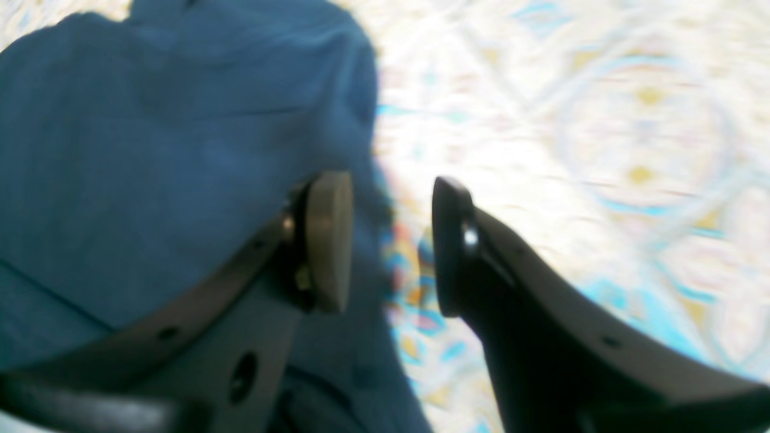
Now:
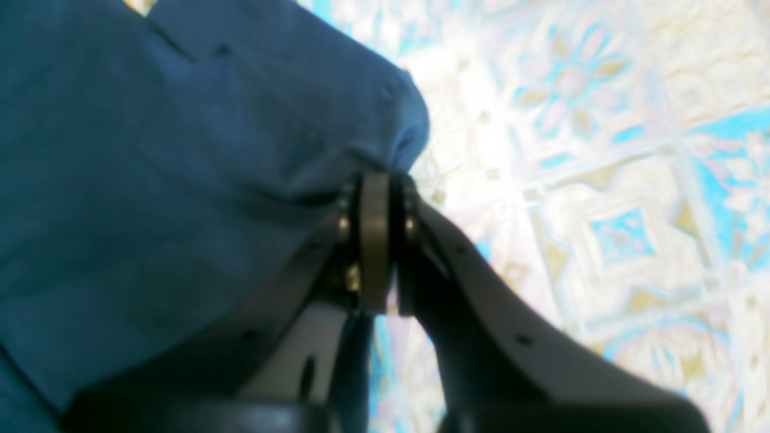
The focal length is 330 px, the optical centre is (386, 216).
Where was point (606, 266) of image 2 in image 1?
[541, 46]
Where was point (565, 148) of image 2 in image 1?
out of view
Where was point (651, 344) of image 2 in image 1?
[603, 94]
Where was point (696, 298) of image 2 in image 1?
[630, 41]
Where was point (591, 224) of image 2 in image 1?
[516, 18]
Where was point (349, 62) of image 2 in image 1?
out of view
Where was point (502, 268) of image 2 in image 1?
[455, 84]
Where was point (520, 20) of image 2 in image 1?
out of view
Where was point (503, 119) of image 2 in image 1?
out of view
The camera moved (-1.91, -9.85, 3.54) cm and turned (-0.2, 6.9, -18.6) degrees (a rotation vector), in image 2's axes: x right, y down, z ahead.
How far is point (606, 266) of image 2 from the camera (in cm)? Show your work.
Match in image 1: (541, 46)
Lens distortion: small
Without the rotation = (541, 46) rotated by (0.2, -6.9, 18.6) degrees = (539, 103)
Disparity in y = 103 - 266 = -163 px
Pixels from centre = 103 - 216 = -113 px
Depth = (focal length * move down - pixels from centre * move ahead) / disparity = (330 * (-9.85) - (-113) * 3.54) / (-163) = (-3250.5 - (-400.02)) / (-163) = -2850.48 / (-163) = 17.5 cm
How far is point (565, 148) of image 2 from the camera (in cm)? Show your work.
Match in image 1: out of view, so can't triangulate
Depth ≈ 18.0 cm
